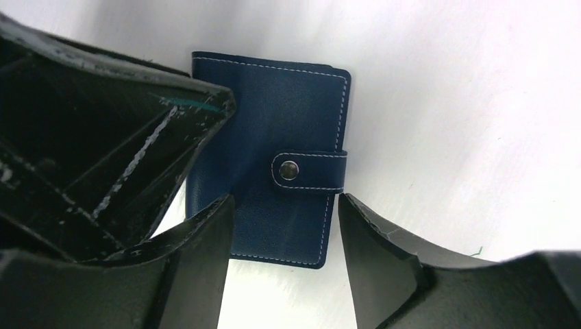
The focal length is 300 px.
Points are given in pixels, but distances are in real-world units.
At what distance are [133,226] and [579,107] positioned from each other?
0.747 ft

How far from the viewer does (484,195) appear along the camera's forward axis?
168 millimetres

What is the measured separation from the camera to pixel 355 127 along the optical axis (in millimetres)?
160

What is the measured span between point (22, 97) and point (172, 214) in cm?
10.8

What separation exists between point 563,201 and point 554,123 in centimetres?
4.6

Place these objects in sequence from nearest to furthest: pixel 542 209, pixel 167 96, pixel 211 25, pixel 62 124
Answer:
pixel 62 124
pixel 167 96
pixel 211 25
pixel 542 209

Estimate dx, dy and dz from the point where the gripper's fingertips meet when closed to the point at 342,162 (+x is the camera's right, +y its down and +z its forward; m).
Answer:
(0.030, -0.019, 0.008)

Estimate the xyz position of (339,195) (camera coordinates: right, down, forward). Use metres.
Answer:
(0.027, 0.015, 0.156)

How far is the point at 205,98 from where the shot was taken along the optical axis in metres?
0.123

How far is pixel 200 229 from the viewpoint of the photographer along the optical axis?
9.6cm

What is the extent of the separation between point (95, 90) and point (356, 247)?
0.098m

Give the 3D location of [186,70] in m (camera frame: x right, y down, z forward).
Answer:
(-0.053, -0.049, 0.153)

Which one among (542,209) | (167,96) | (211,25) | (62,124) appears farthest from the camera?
(542,209)

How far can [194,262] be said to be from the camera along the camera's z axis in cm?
8.7

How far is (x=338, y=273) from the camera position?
0.567 ft

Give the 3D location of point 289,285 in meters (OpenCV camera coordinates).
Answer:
(0.000, 0.070, 0.173)

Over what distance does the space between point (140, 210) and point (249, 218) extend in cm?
6.7

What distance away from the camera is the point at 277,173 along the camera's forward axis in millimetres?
155

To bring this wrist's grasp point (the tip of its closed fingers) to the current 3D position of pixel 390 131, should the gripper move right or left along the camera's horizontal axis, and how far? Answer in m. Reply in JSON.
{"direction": "right", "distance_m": 0.057}

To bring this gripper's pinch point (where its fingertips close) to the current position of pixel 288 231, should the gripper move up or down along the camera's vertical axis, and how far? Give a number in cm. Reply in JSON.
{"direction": "down", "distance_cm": 1.9}

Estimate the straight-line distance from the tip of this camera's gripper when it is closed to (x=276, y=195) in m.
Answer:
0.011

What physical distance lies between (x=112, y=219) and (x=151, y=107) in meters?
0.039

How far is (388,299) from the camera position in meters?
0.076

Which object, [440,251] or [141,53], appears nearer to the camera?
[440,251]

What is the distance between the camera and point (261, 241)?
16.4 centimetres

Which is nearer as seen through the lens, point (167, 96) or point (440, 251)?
point (440, 251)
